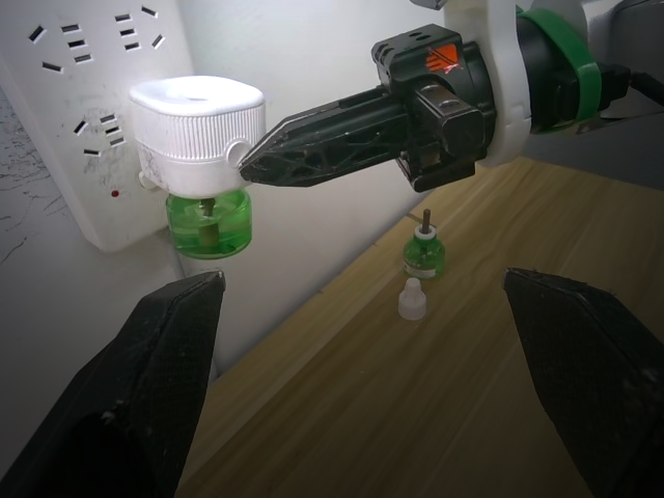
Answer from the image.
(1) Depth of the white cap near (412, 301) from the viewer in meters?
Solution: 0.404m
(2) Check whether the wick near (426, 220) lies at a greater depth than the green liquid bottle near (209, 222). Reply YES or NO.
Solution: YES
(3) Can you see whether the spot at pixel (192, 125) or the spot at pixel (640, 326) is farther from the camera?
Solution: the spot at pixel (192, 125)
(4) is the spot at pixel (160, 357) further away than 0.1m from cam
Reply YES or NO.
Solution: NO
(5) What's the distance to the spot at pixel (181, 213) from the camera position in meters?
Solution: 0.188m
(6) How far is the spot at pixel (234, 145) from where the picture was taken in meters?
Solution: 0.168m
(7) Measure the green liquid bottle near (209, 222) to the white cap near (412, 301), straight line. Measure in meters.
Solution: 0.262m
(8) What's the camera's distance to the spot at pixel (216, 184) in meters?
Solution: 0.175m
